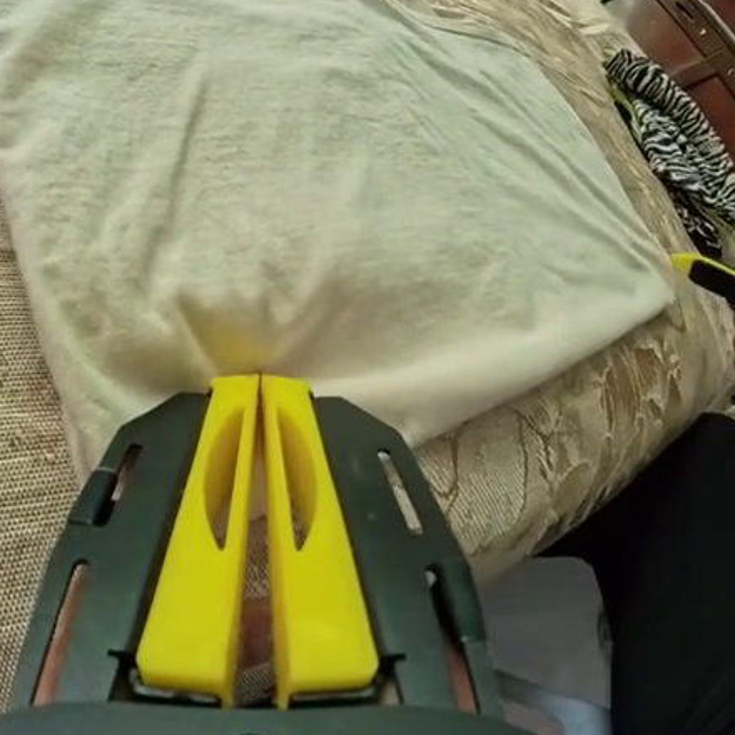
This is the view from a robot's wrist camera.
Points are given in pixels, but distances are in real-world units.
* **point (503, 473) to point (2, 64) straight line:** 36.2 centimetres
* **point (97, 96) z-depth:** 19.0 centimetres
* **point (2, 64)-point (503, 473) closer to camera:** Point (2, 64)
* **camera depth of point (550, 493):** 32.2 centimetres
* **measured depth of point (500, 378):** 28.1 centimetres
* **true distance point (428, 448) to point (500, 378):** 6.7 centimetres
